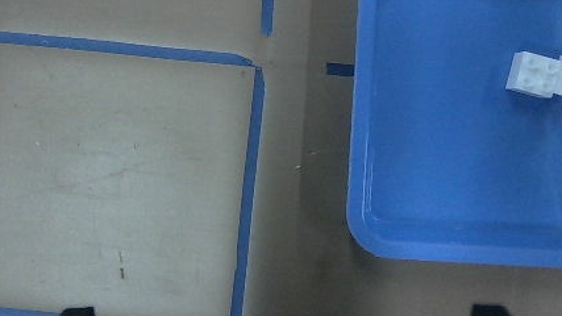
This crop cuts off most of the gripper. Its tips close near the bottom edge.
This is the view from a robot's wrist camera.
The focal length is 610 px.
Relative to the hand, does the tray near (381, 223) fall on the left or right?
right

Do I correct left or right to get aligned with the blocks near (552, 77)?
right

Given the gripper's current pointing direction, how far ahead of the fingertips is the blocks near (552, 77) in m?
0.348 meters

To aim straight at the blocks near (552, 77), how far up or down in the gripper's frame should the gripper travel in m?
0.034 meters up

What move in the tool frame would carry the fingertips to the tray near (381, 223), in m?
0.108 meters right; 0.091 meters down; 0.350 meters forward

